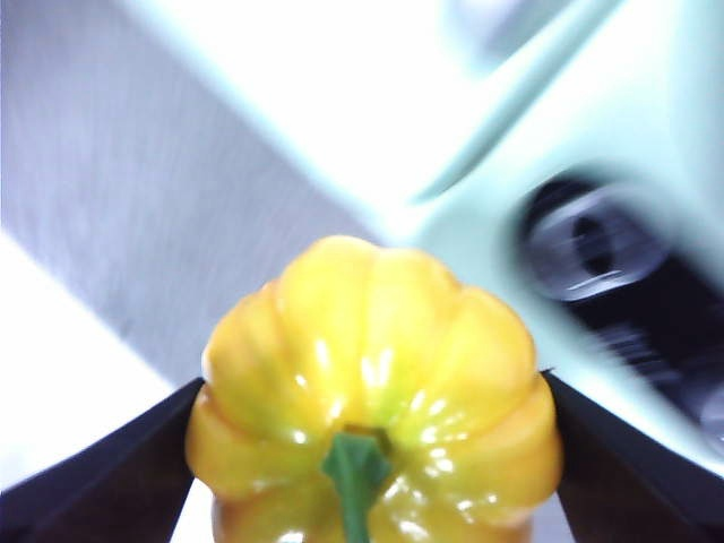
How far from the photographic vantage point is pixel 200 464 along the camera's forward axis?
0.320 feet

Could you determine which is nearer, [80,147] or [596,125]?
[596,125]

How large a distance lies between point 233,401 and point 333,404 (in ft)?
0.064

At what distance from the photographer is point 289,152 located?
25.7 centimetres

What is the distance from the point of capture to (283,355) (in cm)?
9.8

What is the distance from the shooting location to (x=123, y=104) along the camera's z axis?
0.268 m

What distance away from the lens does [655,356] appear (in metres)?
0.187

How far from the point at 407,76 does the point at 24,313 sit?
24.9cm

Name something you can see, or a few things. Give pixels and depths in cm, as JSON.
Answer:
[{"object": "pumpkin", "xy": [373, 397], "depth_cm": 9.3}]

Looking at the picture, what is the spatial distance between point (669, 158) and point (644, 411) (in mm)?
93

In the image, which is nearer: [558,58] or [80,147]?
[558,58]

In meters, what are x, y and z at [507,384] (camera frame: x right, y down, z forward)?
(0.025, 0.021, 0.094)

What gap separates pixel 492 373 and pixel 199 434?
0.057m

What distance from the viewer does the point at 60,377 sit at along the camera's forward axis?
291 mm

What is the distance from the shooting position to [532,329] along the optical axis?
195mm

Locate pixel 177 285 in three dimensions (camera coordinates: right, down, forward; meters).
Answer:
(-0.104, 0.008, 0.274)

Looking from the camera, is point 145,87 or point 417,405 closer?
point 417,405

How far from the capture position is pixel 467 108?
0.200 meters
